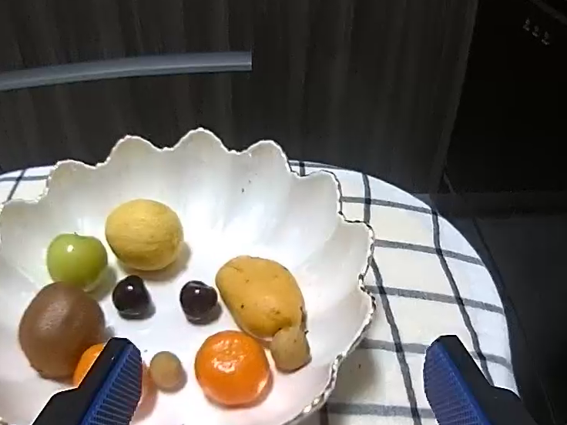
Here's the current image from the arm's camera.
> Would a robot be mistaken if it reported that the orange seen at (229, 365) appears left of the green fruit seen at (75, 261) in the camera image?
Yes.
> Should someone behind the camera, looking the same way, grab the green fruit seen at (75, 261) with their left or right hand to avoid reaching across their body?
Left.
> In pixel coordinates where y counts downward from the top row, which of the green fruit seen at (75, 261) or the orange seen at (229, 365) has the larger y value?
The orange.
> Scanning upward from the bottom edge of the image, which of the orange seen at (229, 365) or the green fruit seen at (75, 261) do you hit first?
The orange.
